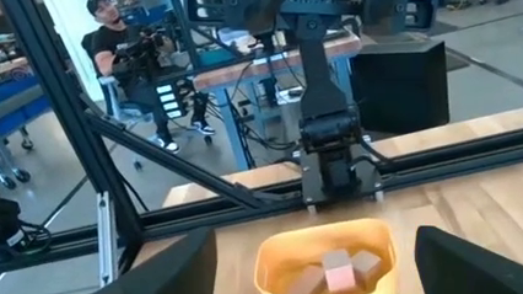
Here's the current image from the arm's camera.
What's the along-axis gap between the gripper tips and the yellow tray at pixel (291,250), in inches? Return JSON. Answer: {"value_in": 13}
